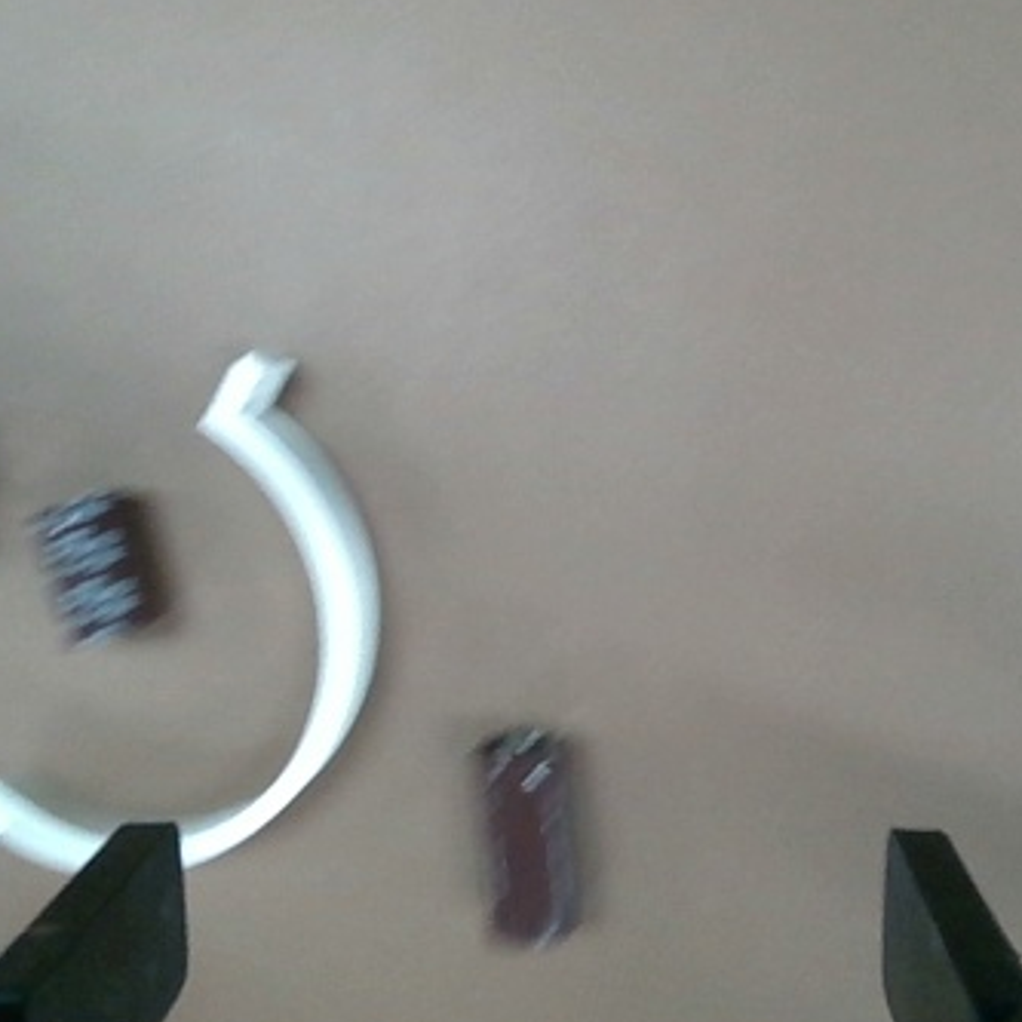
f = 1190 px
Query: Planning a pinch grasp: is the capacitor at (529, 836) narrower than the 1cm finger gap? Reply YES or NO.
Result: NO
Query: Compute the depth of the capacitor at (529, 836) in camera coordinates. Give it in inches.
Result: I'd say 14.8in.
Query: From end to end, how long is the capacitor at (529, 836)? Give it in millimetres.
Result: Looks like 68mm.
